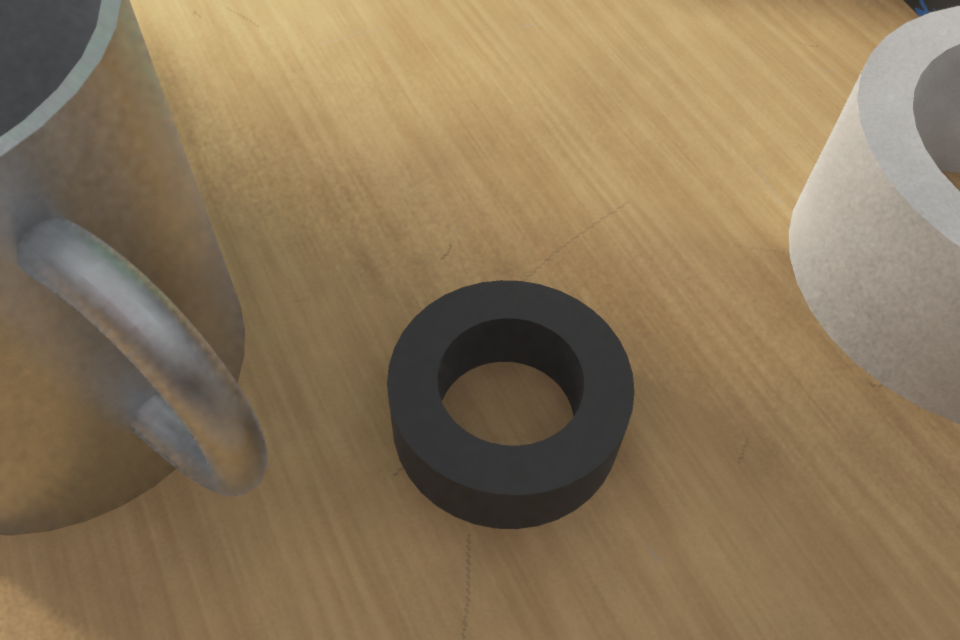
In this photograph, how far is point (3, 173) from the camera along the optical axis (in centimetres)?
11.4

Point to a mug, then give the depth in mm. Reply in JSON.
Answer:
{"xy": [152, 218], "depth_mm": 147}

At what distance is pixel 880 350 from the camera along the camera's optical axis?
7.90 inches

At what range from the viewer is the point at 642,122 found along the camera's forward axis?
0.257m

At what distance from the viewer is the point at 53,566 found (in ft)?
0.576

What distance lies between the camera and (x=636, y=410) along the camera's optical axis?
20.0 cm

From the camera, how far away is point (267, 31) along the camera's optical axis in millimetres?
277

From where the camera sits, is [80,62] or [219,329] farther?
[219,329]

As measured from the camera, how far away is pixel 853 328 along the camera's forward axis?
20.5 cm

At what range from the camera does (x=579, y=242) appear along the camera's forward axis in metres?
0.229

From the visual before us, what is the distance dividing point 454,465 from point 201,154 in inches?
5.18

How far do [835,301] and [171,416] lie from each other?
6.17 inches

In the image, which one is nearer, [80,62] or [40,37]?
[80,62]

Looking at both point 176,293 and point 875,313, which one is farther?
point 875,313

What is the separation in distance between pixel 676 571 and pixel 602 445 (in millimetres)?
32

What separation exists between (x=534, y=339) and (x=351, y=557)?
0.209 feet

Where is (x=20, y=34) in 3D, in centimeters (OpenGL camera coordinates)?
(-9.6, 6.0, -17.5)

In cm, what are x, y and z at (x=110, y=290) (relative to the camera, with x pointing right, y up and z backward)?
(-5.1, 0.4, -11.6)
